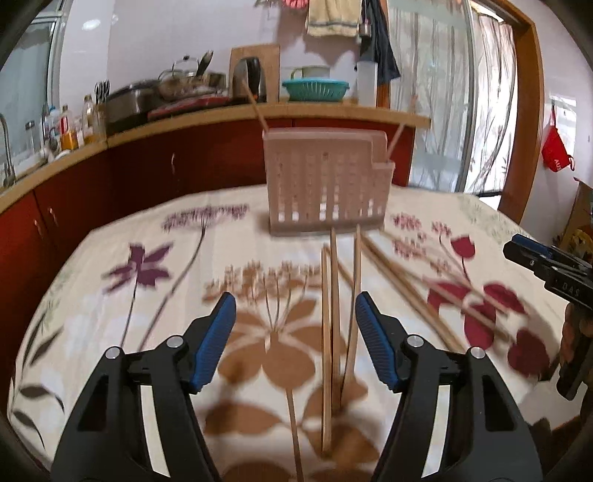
Query: Please identify which of the point at column 276, row 175 and the point at column 261, row 425 is nearest the camera.
Options: the point at column 276, row 175 | the point at column 261, row 425
Result: the point at column 261, row 425
Query: Using depth, how far is the point at column 276, row 175 from the point at column 464, row 219?
Options: 398 mm | 627 mm | 988 mm
Result: 398 mm
Query: When you look at this picture and think about how far things are from the camera, which would you say is nearer, the point at column 464, row 219 or the point at column 210, row 248?
Options: the point at column 464, row 219 | the point at column 210, row 248
Result: the point at column 210, row 248
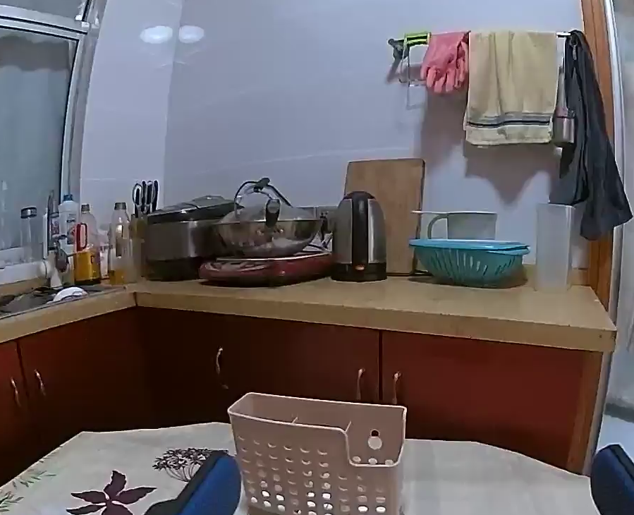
Query: Please identify which of the point at column 161, row 258 and the point at column 302, row 41 is nearest the camera.
Options: the point at column 161, row 258 | the point at column 302, row 41
Result: the point at column 161, row 258
Query: Using depth, how far is the point at column 82, row 291 from the point at column 346, row 87?
Options: 1696 mm | 1050 mm
Result: 1050 mm
Query: When you look at this picture and think about how far things are from the camera, which would you say is nearer, the point at column 567, row 192 or the point at column 346, row 87?
Options: the point at column 567, row 192 | the point at column 346, row 87
Result: the point at column 567, row 192
